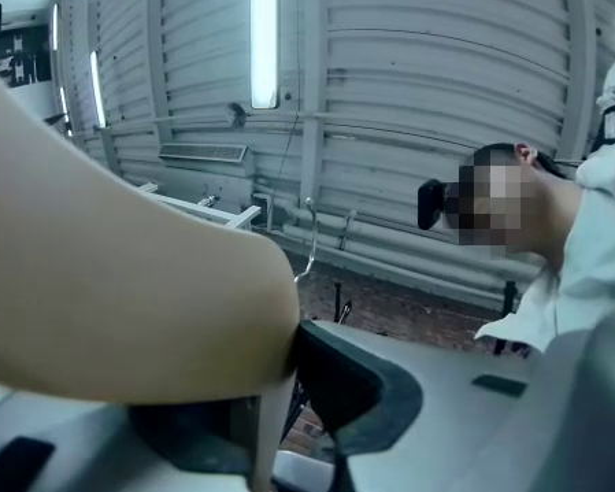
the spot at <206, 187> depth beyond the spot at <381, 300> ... 1.1 feet
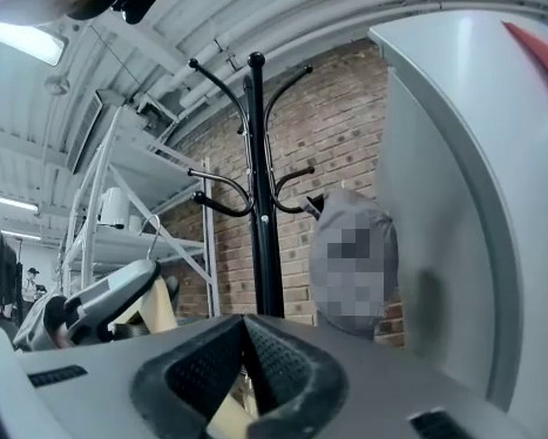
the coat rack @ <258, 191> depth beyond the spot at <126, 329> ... 0.7 feet
